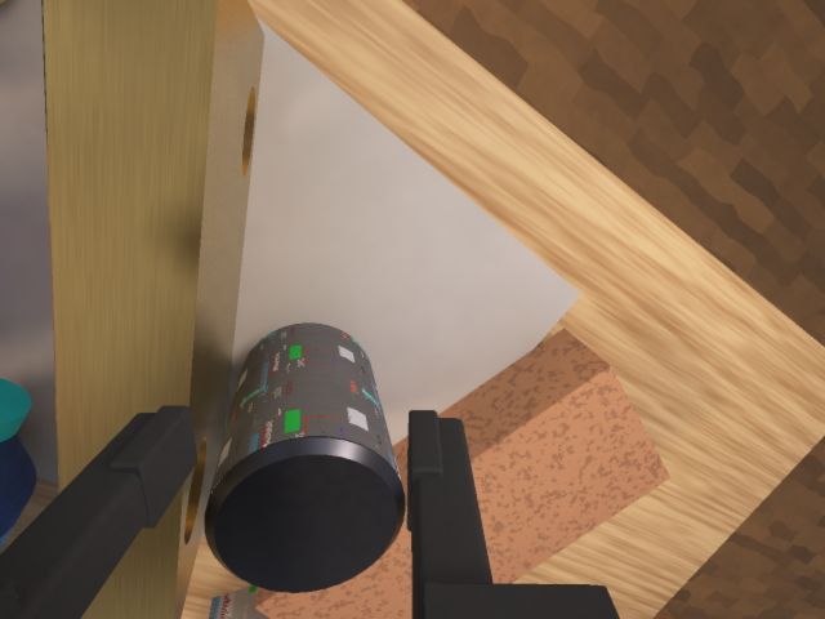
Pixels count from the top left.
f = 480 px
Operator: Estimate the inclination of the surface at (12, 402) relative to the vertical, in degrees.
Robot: about 0°
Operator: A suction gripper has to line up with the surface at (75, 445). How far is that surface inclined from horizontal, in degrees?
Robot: about 0°
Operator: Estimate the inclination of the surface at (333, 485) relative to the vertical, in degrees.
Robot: about 90°
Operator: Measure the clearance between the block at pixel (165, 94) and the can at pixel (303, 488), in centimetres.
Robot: about 0.5 centimetres
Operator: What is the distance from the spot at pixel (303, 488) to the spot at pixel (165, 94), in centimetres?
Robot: about 12.8 centimetres
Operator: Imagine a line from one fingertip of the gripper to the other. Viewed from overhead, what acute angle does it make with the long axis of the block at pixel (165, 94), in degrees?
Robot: about 79°
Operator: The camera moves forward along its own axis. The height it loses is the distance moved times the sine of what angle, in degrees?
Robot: about 65°
